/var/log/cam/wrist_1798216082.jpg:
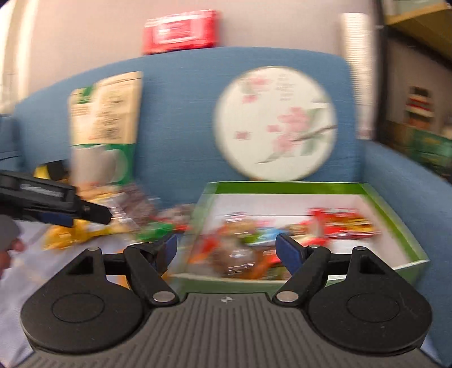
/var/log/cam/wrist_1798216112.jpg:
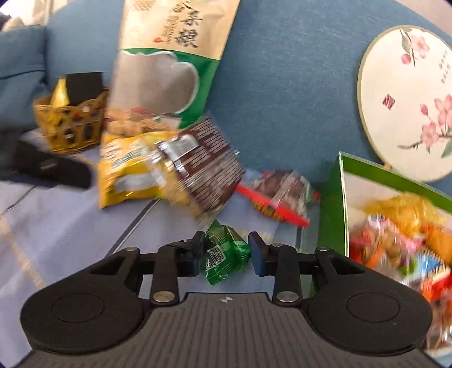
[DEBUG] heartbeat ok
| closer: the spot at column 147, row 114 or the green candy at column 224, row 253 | the green candy at column 224, row 253 |
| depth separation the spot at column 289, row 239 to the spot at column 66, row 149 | 0.050 m |
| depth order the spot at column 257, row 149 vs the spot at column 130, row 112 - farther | the spot at column 257, row 149 |
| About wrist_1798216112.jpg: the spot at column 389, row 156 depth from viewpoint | 0.207 m |
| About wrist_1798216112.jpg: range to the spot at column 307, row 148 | 0.251 m |
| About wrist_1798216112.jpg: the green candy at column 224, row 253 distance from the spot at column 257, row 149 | 0.176 m |
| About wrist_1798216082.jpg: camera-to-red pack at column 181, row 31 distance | 0.364 m |
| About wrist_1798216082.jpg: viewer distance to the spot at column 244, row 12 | 0.379 m |
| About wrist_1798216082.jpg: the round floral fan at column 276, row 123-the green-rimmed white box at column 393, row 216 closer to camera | the green-rimmed white box |
